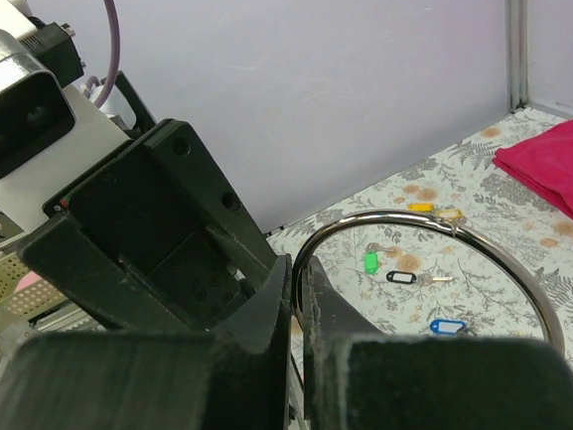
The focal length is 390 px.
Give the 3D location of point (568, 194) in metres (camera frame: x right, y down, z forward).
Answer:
(0.445, -0.033, 0.590)

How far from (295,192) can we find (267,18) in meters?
0.358

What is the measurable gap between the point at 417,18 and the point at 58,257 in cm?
80.9

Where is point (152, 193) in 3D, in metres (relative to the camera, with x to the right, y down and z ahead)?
(-0.060, -0.010, 0.176)

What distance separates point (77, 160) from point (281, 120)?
2.123ft

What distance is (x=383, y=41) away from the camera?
2.498ft

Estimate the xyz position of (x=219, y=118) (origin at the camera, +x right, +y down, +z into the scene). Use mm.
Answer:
(-127, -185, 752)

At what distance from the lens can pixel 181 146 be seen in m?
0.173

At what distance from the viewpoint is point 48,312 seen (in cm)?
89.4

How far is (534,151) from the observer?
69.7 centimetres

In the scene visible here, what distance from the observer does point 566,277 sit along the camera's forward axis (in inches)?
20.19

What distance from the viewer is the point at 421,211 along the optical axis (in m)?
0.719

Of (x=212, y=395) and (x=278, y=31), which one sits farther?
(x=278, y=31)

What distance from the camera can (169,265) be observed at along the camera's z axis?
0.187 metres

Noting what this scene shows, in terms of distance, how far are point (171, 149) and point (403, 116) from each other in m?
0.781

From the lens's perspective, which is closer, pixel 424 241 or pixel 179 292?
pixel 179 292

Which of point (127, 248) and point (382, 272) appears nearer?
point (127, 248)

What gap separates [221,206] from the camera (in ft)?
0.578

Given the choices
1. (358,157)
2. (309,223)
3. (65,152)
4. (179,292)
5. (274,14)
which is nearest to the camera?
(65,152)

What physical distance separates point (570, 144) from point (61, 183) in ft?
2.611

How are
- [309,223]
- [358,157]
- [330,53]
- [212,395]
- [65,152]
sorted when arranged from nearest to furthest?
[212,395] → [65,152] → [330,53] → [309,223] → [358,157]

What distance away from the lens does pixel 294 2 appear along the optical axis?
685mm

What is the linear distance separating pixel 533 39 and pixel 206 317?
928mm
